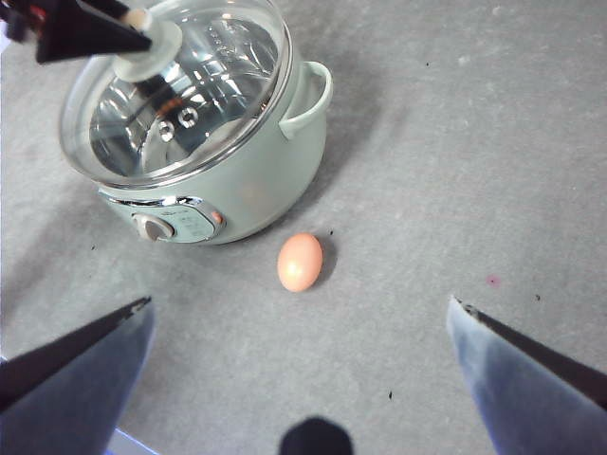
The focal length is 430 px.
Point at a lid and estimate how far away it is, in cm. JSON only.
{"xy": [153, 118], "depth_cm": 47.1}
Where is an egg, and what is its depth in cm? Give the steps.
Pixel: (300, 256)
Endpoints: (299, 233), (299, 291)
Apparent span = 291 - 233 = 58 px
Actual span ≈ 5.6 cm
Distance = focal length · actual span / apparent span = 430 · 5.6 / 58 = 41.5 cm
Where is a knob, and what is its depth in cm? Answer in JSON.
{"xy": [153, 227], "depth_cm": 39.3}
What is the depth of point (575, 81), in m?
0.43
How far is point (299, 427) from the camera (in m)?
0.37
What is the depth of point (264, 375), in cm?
39.4
